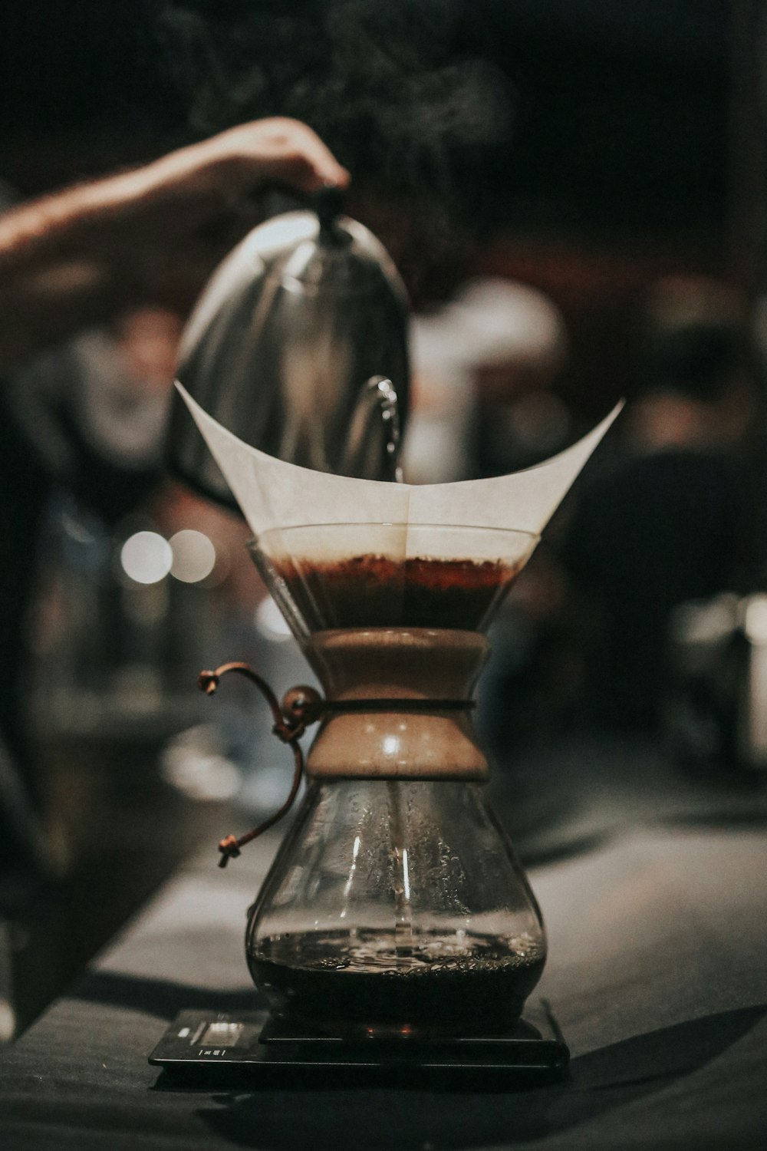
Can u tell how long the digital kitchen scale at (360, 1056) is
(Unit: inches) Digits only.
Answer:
6.5
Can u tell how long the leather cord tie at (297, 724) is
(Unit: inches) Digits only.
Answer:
5.1
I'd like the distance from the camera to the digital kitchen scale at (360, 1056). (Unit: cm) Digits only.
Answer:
77.8
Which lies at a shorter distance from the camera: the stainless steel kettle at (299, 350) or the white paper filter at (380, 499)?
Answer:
white paper filter
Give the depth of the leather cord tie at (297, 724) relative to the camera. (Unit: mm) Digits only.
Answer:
868
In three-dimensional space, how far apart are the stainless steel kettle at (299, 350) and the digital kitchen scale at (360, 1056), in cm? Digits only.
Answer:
41.4
